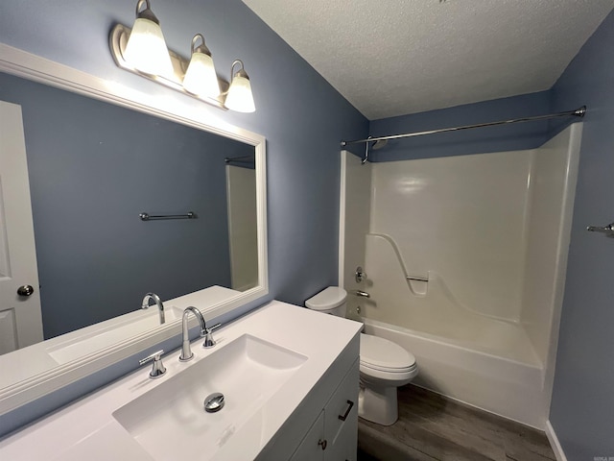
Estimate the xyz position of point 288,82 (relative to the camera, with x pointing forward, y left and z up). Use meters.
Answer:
(1.40, 0.11, 0.88)

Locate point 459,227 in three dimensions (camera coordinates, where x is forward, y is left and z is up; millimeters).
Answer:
(2299, -1483, 33)

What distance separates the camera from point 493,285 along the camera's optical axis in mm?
2186

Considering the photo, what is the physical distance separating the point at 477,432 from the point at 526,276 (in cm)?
131

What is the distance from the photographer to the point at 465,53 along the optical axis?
1.44 meters

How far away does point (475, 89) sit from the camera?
1.90 metres

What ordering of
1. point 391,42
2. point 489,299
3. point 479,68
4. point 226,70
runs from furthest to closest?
point 489,299 > point 479,68 > point 391,42 > point 226,70

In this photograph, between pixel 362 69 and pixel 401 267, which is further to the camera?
pixel 401 267

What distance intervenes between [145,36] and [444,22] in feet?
4.48

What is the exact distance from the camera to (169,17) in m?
0.83

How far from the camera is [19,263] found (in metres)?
0.60

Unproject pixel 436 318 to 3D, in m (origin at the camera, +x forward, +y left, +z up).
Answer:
(2.33, -1.28, -0.87)

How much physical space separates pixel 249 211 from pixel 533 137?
244cm

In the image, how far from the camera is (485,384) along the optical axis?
165 centimetres

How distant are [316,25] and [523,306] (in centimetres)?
264

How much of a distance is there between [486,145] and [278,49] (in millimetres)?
2013

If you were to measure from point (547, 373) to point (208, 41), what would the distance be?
8.57ft

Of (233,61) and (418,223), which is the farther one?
(418,223)

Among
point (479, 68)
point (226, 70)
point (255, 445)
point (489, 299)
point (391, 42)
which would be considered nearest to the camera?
point (255, 445)

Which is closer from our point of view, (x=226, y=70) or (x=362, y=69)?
(x=226, y=70)

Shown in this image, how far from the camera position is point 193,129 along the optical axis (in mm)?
966

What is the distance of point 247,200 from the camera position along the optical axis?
1.23 m

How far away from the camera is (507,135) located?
208 centimetres
